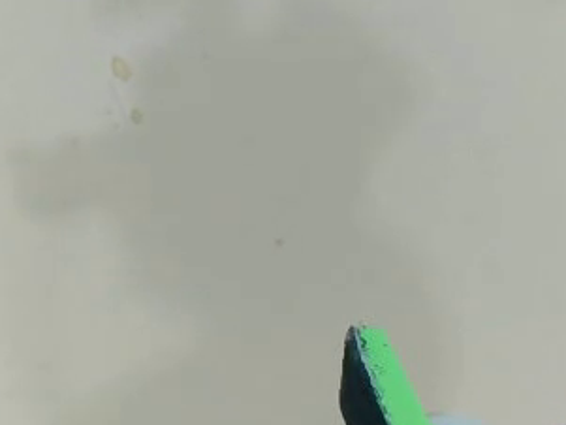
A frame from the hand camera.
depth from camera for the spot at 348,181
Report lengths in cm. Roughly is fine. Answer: About 32 cm
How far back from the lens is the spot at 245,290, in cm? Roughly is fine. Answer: About 34 cm
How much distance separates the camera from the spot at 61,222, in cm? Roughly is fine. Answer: About 32 cm
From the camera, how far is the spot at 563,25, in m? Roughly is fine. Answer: About 0.31 m
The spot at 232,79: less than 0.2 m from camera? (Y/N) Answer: N
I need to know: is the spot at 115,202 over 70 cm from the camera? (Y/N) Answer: N
